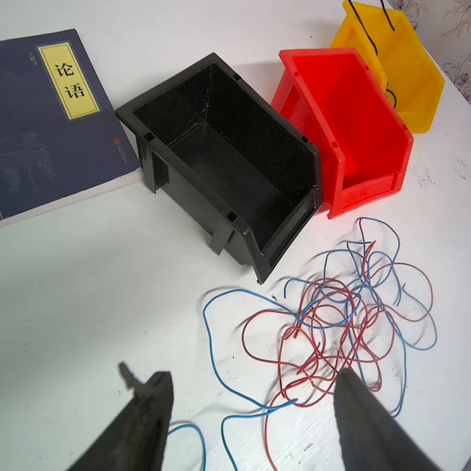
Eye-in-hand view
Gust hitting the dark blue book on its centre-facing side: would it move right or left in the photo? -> left
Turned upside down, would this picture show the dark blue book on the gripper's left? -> no
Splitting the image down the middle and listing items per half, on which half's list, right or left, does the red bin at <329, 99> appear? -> right
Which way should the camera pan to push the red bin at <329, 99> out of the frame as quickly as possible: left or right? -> left
